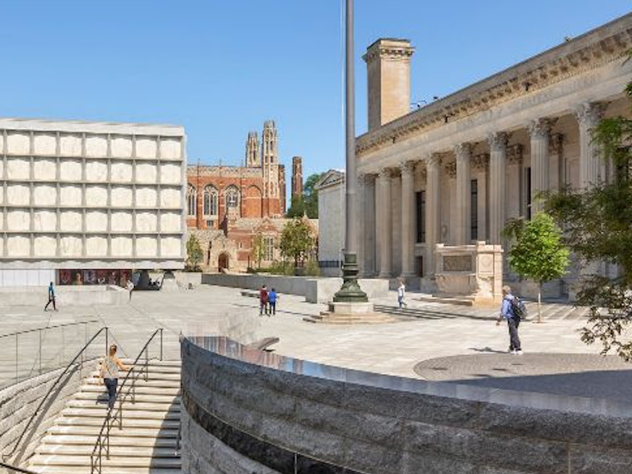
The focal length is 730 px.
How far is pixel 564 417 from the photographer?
23.2 feet

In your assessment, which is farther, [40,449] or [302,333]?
[302,333]

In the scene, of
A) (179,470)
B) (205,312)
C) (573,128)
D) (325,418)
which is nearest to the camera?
(325,418)

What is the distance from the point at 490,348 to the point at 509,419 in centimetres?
1383

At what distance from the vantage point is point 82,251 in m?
71.7

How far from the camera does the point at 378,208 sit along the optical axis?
6519 cm

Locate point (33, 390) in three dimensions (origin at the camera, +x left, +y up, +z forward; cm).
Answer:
(698, -380, 1703)

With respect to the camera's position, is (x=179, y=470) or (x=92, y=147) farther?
(x=92, y=147)

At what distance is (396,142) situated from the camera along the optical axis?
204 feet

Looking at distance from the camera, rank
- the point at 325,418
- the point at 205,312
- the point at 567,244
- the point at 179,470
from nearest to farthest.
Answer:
1. the point at 325,418
2. the point at 567,244
3. the point at 179,470
4. the point at 205,312

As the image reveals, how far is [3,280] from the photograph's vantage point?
68.4m

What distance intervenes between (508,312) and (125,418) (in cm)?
1013

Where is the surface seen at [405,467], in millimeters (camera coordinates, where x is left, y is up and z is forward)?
(-899, -2419, 7757)

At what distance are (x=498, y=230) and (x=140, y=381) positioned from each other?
36.0 metres

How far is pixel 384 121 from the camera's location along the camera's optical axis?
2641 inches

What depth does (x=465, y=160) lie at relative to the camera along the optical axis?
52.8 metres

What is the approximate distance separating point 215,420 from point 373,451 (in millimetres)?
2792

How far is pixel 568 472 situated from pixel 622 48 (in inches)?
1468

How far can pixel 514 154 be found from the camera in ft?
171

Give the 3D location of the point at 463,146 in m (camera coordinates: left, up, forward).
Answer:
(-9.84, 6.16, 52.92)

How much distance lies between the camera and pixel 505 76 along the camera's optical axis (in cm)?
4869

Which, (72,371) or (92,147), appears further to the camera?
(92,147)

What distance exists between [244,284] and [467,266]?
28.2 m
